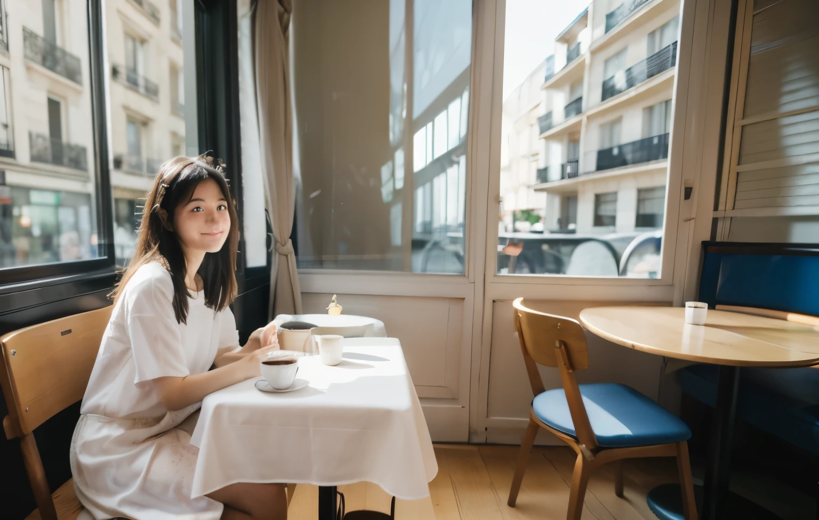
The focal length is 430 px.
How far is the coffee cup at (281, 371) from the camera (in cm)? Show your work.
Edge pixels: (260, 368), (297, 368)
Actual size: about 8.0 cm
Size in pixels = 297 - 260 = 37 px
Distance from the camera = focal length * actual size / size in pixels = 430 * 8.0 / 37 = 93.0 cm
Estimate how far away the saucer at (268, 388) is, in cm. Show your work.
Edge pixels: (254, 386), (308, 384)
Actual size: about 11.9 cm
Size in pixels = sqrt((308 - 254)^2 + (386 - 384)^2) = 54 px
Distance from the camera = focal length * actual size / size in pixels = 430 * 11.9 / 54 = 94.8 cm
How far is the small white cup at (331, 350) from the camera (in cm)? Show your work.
Edge pixels: (329, 334), (329, 365)
Actual size: about 8.0 cm
Size in pixels = 365 - 334 = 31 px
Distance from the camera = focal length * actual size / size in pixels = 430 * 8.0 / 31 = 111.0 cm
